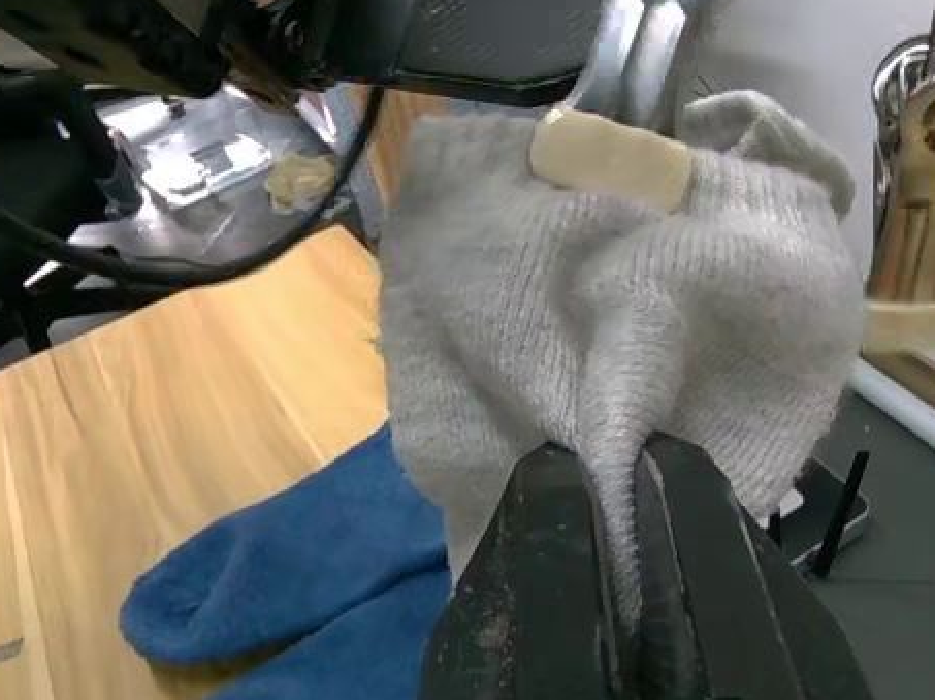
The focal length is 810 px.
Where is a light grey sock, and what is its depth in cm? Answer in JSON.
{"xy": [589, 323], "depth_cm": 9.9}
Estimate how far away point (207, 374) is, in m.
0.473
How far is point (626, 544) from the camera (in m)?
0.084
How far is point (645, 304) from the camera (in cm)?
9.6
